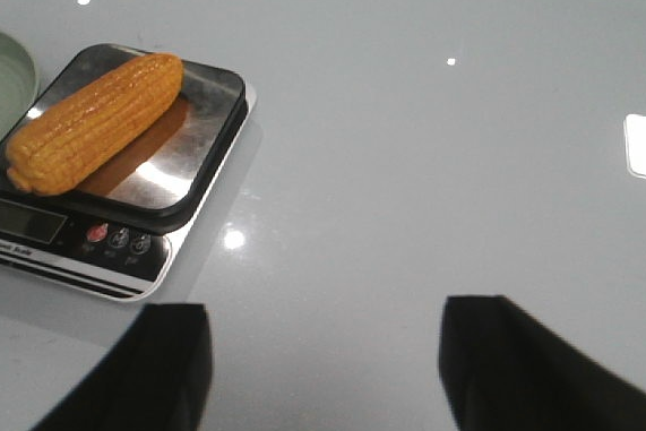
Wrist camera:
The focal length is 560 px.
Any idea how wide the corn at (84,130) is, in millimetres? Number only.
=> 43
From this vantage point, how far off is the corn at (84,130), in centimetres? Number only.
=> 33.6
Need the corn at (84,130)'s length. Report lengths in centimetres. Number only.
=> 13.2
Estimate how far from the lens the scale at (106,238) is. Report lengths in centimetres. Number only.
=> 34.6
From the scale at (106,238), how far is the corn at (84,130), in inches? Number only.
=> 2.6
